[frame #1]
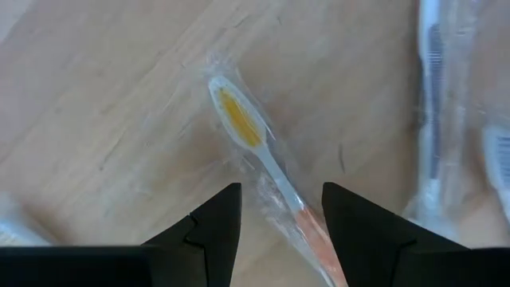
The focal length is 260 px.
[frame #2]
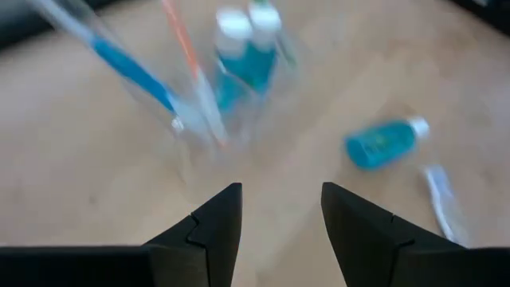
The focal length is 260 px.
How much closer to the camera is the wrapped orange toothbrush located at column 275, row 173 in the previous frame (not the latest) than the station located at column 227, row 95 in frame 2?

109 millimetres

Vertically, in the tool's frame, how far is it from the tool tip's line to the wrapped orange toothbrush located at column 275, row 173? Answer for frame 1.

up 7 millimetres

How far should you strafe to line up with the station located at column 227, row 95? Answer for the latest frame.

left 36 millimetres

